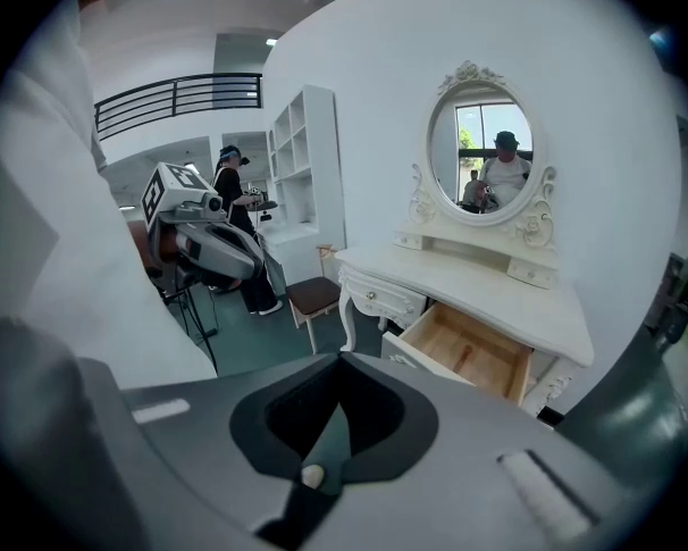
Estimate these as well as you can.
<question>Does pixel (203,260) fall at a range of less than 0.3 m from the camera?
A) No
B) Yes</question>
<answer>B) Yes</answer>
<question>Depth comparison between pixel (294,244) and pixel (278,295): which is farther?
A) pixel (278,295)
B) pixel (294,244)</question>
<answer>A) pixel (278,295)</answer>
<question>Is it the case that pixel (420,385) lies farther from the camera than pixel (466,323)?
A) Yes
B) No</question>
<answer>B) No</answer>
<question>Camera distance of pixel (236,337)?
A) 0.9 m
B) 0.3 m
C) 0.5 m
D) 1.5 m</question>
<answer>D) 1.5 m</answer>
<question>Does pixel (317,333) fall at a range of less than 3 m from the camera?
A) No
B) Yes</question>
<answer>B) Yes</answer>
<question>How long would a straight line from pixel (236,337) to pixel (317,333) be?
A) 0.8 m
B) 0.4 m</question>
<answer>A) 0.8 m</answer>
